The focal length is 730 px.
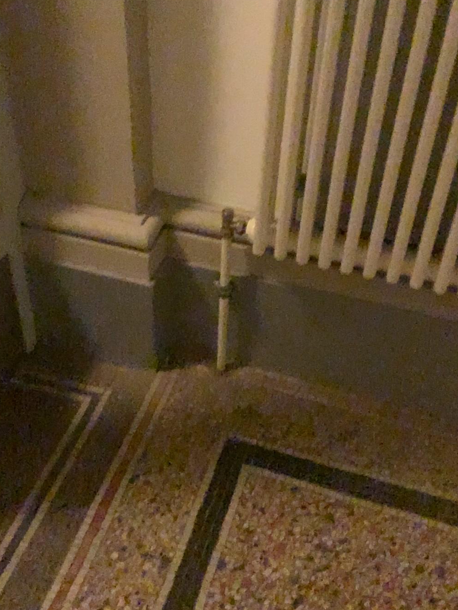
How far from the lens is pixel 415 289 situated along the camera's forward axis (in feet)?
4.84

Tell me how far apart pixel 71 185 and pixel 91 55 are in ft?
1.02

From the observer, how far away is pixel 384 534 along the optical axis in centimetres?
154

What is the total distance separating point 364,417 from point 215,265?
0.51 metres

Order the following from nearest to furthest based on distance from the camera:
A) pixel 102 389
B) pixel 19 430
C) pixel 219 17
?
pixel 219 17, pixel 19 430, pixel 102 389

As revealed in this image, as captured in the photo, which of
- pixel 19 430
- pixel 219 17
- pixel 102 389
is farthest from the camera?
pixel 102 389

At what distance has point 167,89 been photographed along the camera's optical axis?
57.1 inches

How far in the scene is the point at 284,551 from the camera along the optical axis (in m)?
1.50

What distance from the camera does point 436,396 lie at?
1.72 metres

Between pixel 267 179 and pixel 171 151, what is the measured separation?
264mm

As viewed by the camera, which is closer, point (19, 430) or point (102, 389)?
point (19, 430)

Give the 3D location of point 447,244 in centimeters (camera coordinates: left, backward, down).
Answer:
(-41, -138, -11)

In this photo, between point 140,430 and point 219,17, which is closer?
point 219,17

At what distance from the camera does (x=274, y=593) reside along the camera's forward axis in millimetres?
1439

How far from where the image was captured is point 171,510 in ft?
5.11

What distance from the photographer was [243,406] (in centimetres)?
177

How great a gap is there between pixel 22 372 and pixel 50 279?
27 centimetres

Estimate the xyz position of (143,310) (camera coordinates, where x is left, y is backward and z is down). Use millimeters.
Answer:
(192, -1655, 11)

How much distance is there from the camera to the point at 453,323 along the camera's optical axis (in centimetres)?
155

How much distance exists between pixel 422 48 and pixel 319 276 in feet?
1.83

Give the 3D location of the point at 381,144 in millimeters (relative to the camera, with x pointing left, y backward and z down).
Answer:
(-283, -1340, -297)

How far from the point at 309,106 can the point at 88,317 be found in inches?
30.0
